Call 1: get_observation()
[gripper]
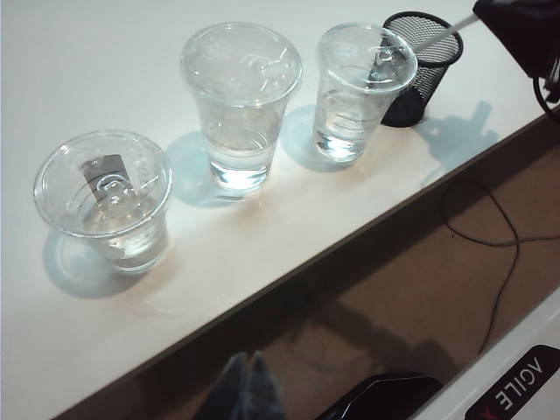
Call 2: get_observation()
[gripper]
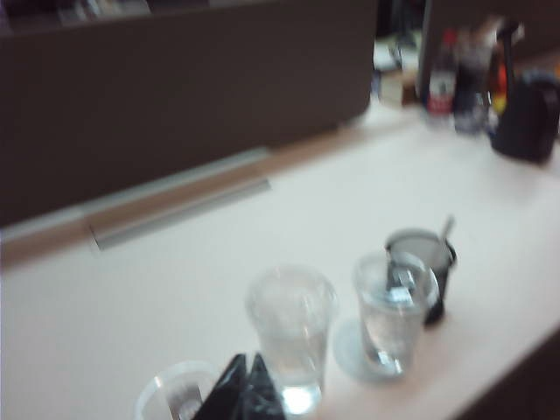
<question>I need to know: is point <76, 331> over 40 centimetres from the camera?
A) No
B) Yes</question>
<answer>B) Yes</answer>
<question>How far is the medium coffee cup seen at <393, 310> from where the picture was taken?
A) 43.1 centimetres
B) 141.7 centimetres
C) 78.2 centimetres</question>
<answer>A) 43.1 centimetres</answer>
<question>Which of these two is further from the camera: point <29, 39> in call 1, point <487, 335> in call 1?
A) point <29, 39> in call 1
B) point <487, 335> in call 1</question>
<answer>B) point <487, 335> in call 1</answer>
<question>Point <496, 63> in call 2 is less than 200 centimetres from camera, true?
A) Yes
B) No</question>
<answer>A) Yes</answer>
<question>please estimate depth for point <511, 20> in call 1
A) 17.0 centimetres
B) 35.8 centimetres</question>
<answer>B) 35.8 centimetres</answer>
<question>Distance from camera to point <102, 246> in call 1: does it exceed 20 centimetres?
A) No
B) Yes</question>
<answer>B) Yes</answer>
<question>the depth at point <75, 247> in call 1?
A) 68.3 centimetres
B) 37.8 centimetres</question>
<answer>B) 37.8 centimetres</answer>
